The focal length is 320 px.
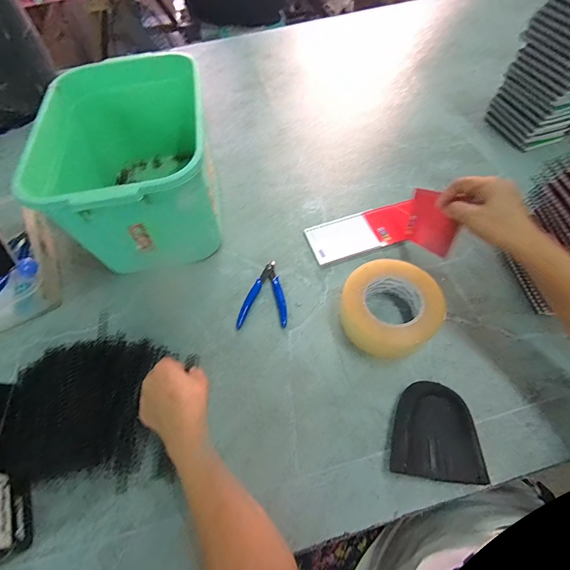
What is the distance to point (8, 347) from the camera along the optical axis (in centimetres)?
50.0

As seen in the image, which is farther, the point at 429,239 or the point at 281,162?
the point at 281,162

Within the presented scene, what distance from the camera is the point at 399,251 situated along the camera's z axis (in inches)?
20.88

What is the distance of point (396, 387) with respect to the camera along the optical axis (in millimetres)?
422

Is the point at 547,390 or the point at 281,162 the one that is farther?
the point at 281,162

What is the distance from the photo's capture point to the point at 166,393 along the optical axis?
348mm

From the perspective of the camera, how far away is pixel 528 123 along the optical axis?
0.624 m

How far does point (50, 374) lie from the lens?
0.442 meters

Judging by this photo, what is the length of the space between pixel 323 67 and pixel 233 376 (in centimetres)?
85.8

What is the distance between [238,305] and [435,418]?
31.0 centimetres

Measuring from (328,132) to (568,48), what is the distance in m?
0.420

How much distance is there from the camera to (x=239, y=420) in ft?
1.362

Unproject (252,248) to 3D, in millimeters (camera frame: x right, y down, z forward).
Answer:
(-57, -64, 557)

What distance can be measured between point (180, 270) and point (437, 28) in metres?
1.021

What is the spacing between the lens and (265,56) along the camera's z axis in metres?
0.927

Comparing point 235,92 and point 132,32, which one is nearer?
point 235,92

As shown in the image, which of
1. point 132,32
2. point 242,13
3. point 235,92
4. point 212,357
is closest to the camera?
point 212,357

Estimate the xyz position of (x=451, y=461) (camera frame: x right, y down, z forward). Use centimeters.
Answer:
(19.0, 20.2, 36.5)

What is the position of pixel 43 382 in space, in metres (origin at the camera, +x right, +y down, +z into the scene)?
(-0.330, 0.134, 0.437)

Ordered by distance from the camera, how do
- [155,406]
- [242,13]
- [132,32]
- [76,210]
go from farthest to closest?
1. [242,13]
2. [132,32]
3. [76,210]
4. [155,406]

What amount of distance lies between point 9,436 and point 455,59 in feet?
4.123

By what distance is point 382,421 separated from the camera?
15.97 inches

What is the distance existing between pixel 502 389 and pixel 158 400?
0.426 meters
